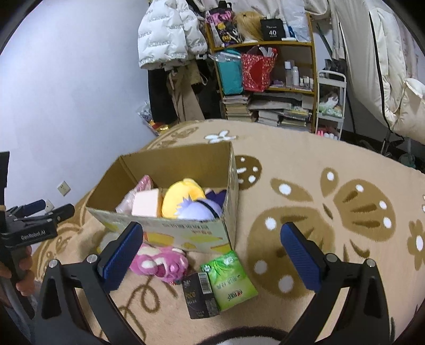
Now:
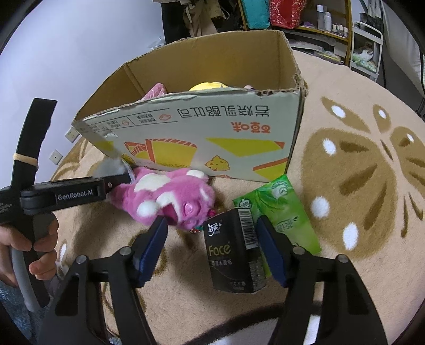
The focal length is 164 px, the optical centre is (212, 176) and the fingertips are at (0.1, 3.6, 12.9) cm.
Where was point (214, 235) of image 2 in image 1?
[186, 287]
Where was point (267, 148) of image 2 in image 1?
[213, 240]
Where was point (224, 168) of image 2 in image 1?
[193, 247]
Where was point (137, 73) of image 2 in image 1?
[129, 165]
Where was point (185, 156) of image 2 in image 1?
[168, 240]
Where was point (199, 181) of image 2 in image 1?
[179, 254]
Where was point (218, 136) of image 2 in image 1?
[185, 234]
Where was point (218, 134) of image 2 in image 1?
[185, 234]
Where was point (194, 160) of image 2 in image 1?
[174, 243]
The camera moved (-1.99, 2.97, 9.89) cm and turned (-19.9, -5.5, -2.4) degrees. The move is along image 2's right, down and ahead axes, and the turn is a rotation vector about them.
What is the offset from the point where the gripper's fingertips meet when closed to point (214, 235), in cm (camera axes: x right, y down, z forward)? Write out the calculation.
Same point in image 1: (186, 287)
Lens distortion: too large to triangulate
Estimated depth ≈ 12.2 cm
Right of the camera ≈ 0.1 cm
Down from the camera ≈ 4.6 cm
Offset = (right, down, depth) − fingertips = (0.1, 4.6, 12.2) − (0.1, 3.6, 12.9) = (0.0, 1.0, -0.7) cm
If I closed now, would that point be between the fingertips? yes
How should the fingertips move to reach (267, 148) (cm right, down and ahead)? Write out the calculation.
Same point in image 1: (213, 240)
Lens distortion: small
Corrected for the turn = (213, 240) rotated by (19.9, 5.5, 2.4) degrees = (227, 180)
Shift in x = 227 − 267 = -40 px
Pixels from centre = 227 − 212 = 15 px
Depth = (focal length × move right − pixels from centre × move ahead) ÷ shift = (164 × (-1.99) − 15 × 9.89) ÷ (-40) = (-326.36 − 148.35) ÷ (-40) = -474.71 ÷ (-40) = 11.9 cm
Right of the camera ≈ 4.1 cm
Down from the camera ≈ -2.1 cm
Offset = (right, down, depth) − fingertips = (4.1, -2.1, 11.9) − (0.1, 3.6, 12.9) = (4.0, -5.7, -1.0) cm
If I closed now, would that point be between the fingertips? no
